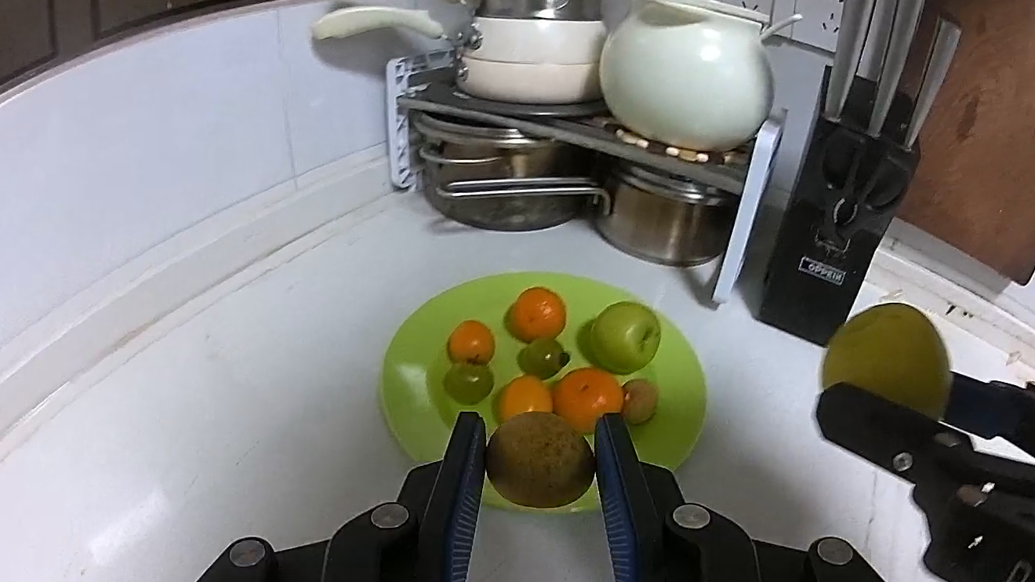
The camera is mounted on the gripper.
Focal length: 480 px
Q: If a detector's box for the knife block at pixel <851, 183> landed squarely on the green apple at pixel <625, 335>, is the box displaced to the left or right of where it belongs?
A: Left
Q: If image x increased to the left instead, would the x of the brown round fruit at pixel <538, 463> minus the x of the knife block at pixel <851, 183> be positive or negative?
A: Positive
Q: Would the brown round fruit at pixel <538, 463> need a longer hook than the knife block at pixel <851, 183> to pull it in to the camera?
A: No
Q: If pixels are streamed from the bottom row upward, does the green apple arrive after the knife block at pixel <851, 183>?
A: No
